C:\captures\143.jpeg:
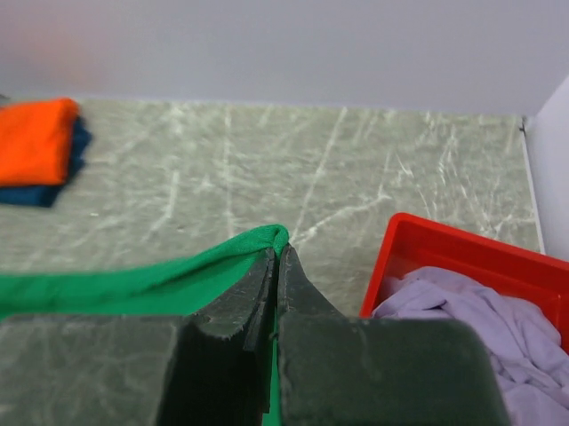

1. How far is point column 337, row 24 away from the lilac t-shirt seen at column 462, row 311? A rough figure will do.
46 centimeters
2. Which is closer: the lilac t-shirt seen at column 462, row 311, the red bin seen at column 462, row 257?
the lilac t-shirt
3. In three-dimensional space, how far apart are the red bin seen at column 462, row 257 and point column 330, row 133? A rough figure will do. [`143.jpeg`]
33 centimeters
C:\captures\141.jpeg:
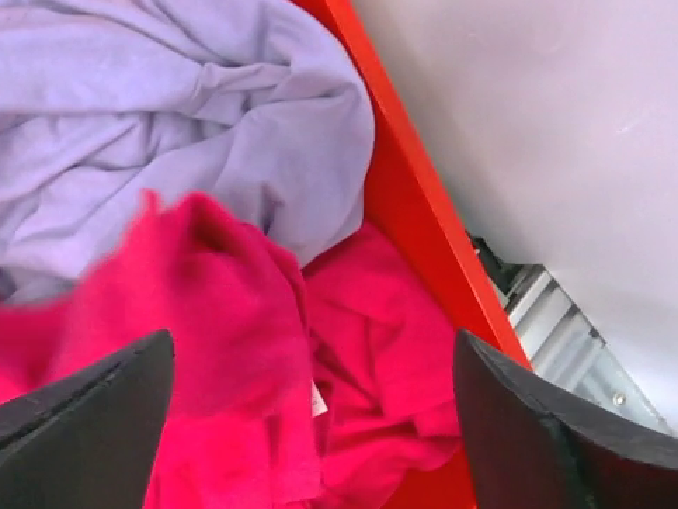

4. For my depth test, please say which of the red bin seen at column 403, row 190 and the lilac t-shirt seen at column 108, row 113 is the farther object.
the red bin
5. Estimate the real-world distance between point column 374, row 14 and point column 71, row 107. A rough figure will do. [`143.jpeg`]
61 centimeters
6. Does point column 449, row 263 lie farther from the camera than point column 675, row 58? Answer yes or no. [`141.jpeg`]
yes
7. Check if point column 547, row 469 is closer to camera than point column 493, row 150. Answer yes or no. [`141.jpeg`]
yes
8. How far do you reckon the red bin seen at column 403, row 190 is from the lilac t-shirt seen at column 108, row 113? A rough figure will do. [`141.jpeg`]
16 centimeters
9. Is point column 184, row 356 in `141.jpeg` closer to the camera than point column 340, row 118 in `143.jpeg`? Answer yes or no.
yes
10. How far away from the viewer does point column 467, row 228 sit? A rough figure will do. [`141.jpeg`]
46 centimeters
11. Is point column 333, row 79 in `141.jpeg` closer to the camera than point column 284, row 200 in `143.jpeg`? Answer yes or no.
yes
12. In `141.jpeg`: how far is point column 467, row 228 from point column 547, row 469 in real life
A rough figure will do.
39 centimeters
